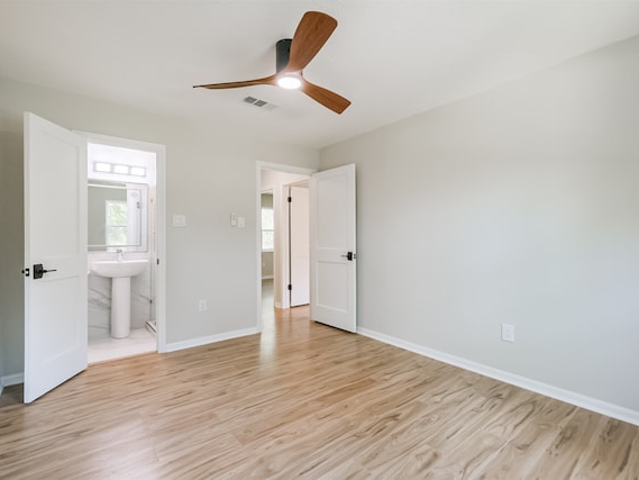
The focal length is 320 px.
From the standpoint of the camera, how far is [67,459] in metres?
1.70

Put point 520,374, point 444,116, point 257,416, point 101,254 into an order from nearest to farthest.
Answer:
point 257,416
point 520,374
point 444,116
point 101,254

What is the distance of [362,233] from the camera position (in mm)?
3839

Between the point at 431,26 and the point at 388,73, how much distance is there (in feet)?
1.83

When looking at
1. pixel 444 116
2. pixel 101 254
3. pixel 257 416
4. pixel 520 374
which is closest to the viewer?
pixel 257 416

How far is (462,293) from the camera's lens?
2831 millimetres

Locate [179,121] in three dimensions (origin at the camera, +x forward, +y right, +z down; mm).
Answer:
(3327, -1440, -1214)

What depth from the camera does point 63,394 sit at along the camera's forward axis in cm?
239

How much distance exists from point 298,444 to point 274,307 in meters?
3.51

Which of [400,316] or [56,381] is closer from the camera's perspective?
[56,381]

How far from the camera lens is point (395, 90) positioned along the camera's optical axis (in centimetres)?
266

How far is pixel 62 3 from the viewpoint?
174 cm

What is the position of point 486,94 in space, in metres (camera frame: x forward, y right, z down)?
(2.63, 1.40, -1.21)

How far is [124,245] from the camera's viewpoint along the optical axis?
4.13 metres

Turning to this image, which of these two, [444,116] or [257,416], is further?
[444,116]

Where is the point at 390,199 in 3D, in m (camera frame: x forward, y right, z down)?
(3.48, 0.78, -0.44)

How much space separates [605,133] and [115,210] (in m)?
4.92

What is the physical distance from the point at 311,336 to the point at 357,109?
8.26 feet

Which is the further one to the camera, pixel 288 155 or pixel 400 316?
pixel 288 155

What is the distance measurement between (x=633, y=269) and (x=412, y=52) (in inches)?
77.5

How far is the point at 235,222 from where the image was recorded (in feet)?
12.1

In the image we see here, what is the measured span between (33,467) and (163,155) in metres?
2.53

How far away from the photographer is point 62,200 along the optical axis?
8.36 feet
